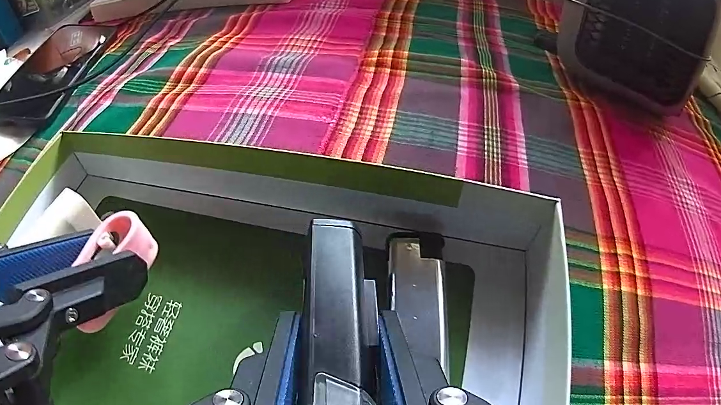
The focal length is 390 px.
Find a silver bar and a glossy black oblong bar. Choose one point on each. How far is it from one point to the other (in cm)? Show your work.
Silver bar: pixel (417, 289), depth: about 13.7 cm
Glossy black oblong bar: pixel (335, 308), depth: about 11.0 cm
Difference across the image: about 2.9 cm
Depth difference = 13.7 - 11.0 = 2.7 cm
Total distance = sqrt(difference across the image^2 + depth difference^2) = sqrt(2.9^2 + 2.7^2) = 4.0 cm
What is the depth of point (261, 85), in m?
0.24
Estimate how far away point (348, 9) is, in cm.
30.7
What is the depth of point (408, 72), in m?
0.24
